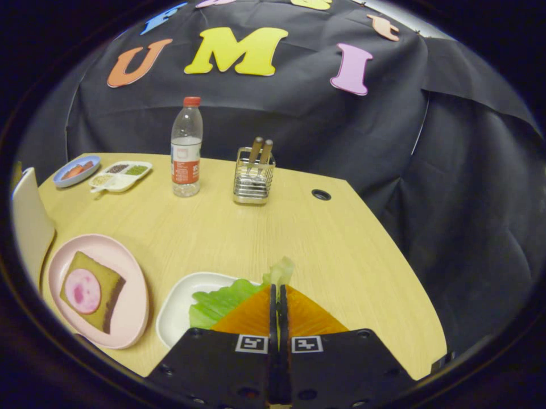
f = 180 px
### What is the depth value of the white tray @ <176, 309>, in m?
About 0.158 m

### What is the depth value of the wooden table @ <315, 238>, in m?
About 0.325 m

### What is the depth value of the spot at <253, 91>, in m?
About 0.539 m

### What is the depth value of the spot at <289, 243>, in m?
About 0.306 m

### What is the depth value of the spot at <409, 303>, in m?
About 0.200 m

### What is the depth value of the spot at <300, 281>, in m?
About 0.240 m

